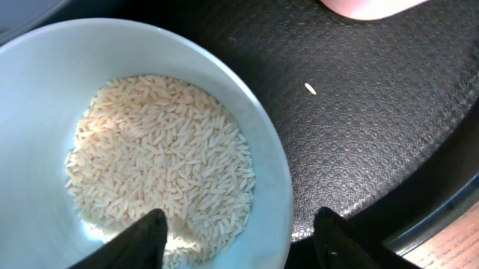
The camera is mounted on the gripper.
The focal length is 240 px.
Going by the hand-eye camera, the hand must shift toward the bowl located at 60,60 up.
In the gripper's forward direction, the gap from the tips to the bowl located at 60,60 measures 1.8 centimeters.
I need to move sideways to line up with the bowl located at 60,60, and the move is 6.4 centimeters to the left.
